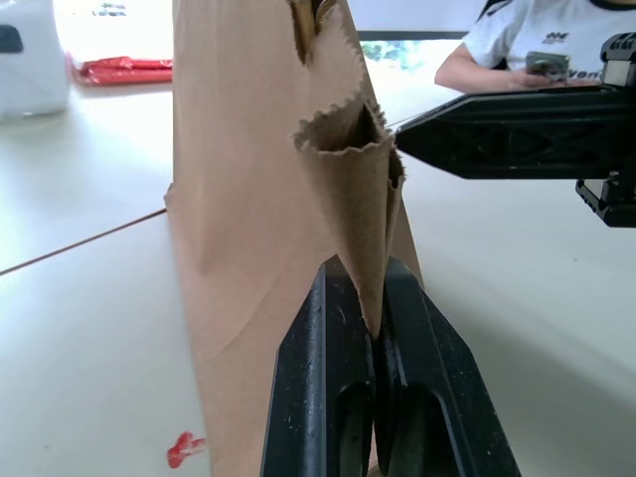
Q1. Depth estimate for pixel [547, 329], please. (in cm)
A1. 22.0 cm.

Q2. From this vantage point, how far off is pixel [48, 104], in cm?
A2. 35.5 cm.

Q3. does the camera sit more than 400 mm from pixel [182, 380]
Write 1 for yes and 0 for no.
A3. 0

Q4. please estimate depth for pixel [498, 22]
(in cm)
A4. 91.5 cm.

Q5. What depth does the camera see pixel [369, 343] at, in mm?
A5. 62 mm.

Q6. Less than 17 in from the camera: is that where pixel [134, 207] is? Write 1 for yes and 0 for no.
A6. 1

